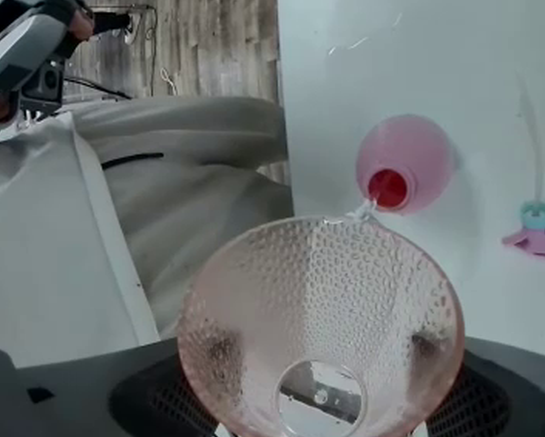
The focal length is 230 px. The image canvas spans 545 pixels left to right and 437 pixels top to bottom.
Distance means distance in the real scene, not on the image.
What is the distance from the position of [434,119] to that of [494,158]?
7.5 centimetres

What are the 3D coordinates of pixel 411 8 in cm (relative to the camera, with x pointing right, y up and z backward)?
(12.8, 21.7, -16.1)

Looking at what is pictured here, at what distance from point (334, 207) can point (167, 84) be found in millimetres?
1886

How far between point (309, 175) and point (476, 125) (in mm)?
206

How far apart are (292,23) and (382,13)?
110mm

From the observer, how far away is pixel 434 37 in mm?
160

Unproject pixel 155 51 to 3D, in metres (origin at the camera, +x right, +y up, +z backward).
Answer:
(-0.988, 1.302, -1.607)

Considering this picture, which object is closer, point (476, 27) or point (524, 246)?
point (476, 27)

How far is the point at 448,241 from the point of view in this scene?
228 mm

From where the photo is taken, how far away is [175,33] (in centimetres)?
142.1

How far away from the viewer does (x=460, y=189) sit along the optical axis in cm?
19.8

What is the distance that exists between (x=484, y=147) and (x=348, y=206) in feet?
0.575

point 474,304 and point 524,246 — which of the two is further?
point 474,304

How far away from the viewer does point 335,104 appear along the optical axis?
25.0 centimetres

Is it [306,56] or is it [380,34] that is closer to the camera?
[380,34]

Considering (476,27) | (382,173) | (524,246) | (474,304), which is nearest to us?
(382,173)

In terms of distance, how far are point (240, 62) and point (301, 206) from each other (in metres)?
1.246

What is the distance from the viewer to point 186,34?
1367 millimetres

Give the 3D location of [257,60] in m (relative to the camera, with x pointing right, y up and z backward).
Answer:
(-0.112, 0.840, -1.138)

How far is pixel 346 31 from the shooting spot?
210 millimetres

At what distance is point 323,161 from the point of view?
286 mm

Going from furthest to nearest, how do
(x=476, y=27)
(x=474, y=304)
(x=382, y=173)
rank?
1. (x=474, y=304)
2. (x=476, y=27)
3. (x=382, y=173)

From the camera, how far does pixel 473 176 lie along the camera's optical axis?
18.5 centimetres
